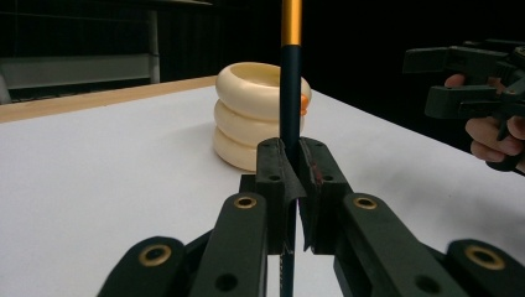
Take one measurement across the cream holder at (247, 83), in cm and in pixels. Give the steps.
Actual span ~ 12.5 cm
Edge pixels: (244, 168), (249, 62)
Apparent span = sqrt((249 - 244)**2 + (168 - 62)**2) = 106 px
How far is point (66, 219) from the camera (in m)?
0.213
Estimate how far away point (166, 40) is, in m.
1.700
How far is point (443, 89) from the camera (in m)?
0.194
